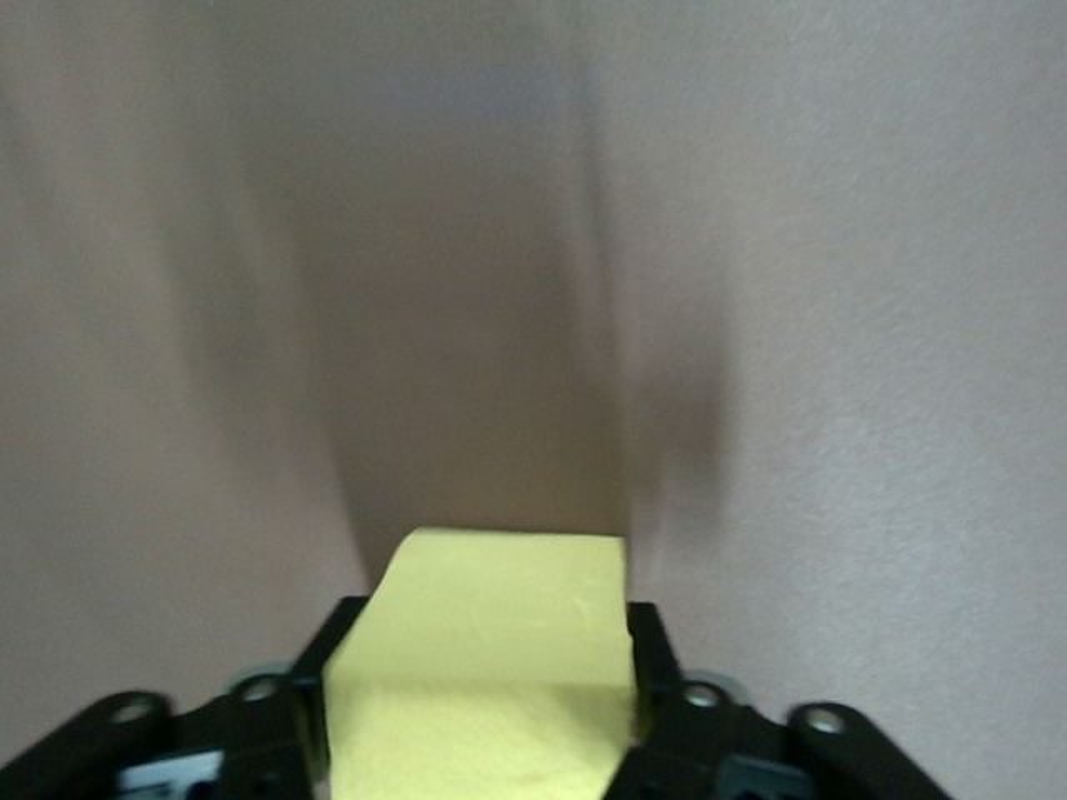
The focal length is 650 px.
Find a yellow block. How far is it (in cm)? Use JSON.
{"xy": [479, 682], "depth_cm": 11.1}
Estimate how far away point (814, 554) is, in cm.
15.8
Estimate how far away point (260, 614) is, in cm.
20.0
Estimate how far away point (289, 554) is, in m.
0.192
